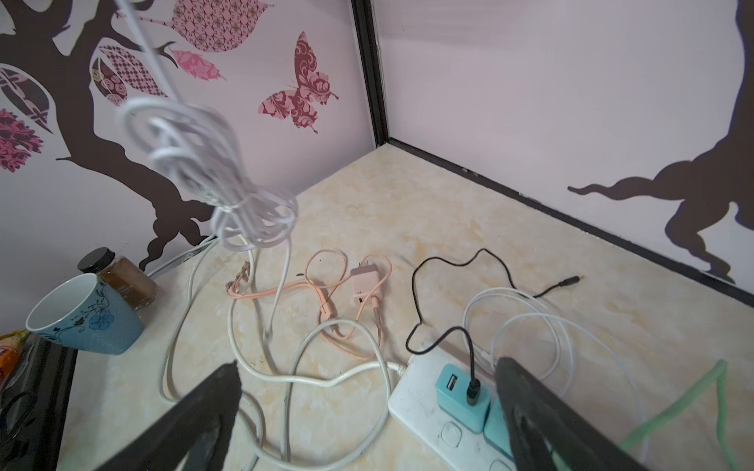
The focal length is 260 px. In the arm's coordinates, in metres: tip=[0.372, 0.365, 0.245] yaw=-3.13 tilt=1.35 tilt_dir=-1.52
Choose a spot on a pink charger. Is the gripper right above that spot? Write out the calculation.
Pink charger: pixel (365, 285)
Spot straight below the gripper: below the picture
Offset right in the picture ~ -0.032 m
Offset up in the picture ~ 0.193 m
Picture right, in the arm's axes = (cos(yaw), sin(yaw)) = (cos(-3.13), sin(-3.13)) = (-1.000, -0.012)
Picture up, in the arm's axes = (-sin(yaw), cos(yaw)) = (0.012, -1.000)
Move = offset right * picture right + offset up * picture up = -0.032 * (-1.000, -0.012) + 0.193 * (0.012, -1.000) = (0.034, -0.193) m
New position = tip + move = (0.372, 0.365) + (0.034, -0.193) = (0.406, 0.172) m
Length of the move = sqrt(0.034**2 + (-0.193)**2) = 0.196 m
Lined up (within 0.02 m)? 0.196 >= 0.02, so no
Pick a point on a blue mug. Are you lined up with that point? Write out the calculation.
Blue mug: pixel (85, 322)
Spot straight below the gripper: below the picture
Offset right in the picture ~ -0.394 m
Offset up in the picture ~ 0.153 m
Picture right, in the arm's axes = (cos(yaw), sin(yaw)) = (cos(-3.13), sin(-3.13)) = (-1.000, -0.012)
Picture up, in the arm's axes = (-sin(yaw), cos(yaw)) = (0.012, -1.000)
Move = offset right * picture right + offset up * picture up = -0.394 * (-1.000, -0.012) + 0.153 * (0.012, -1.000) = (0.396, -0.148) m
New position = tip + move = (0.372, 0.365) + (0.396, -0.148) = (0.768, 0.217) m
Length of the move = sqrt(0.396**2 + (-0.148)**2) = 0.423 m
Lined up (within 0.02 m)? 0.423 >= 0.02, so no
